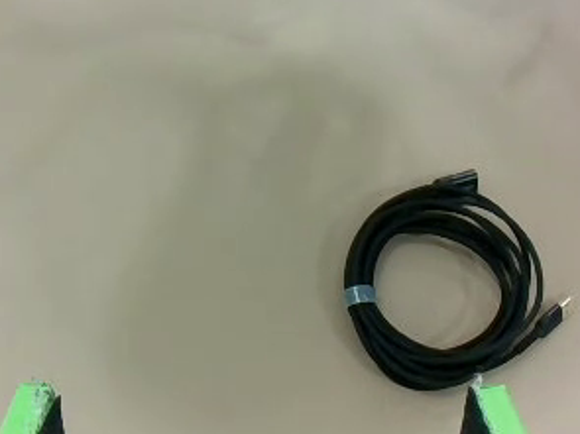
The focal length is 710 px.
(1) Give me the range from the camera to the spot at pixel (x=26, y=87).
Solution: About 18.5 inches.
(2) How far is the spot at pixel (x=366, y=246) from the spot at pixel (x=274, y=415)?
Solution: About 4.6 inches.
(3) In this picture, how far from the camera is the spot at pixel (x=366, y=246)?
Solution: About 17.1 inches.
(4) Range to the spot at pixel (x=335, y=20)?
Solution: About 21.3 inches.
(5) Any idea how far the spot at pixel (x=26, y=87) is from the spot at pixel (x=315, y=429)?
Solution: About 11.9 inches.
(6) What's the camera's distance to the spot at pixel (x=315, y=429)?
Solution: About 15.4 inches.
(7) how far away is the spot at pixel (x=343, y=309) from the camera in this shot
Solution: About 16.9 inches.
